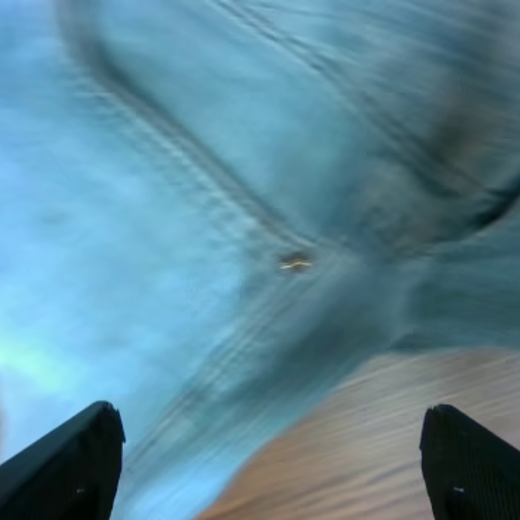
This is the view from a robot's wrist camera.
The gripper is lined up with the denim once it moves 0.07 m to the right and 0.04 m up.
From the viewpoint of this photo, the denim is 0.16 m away.
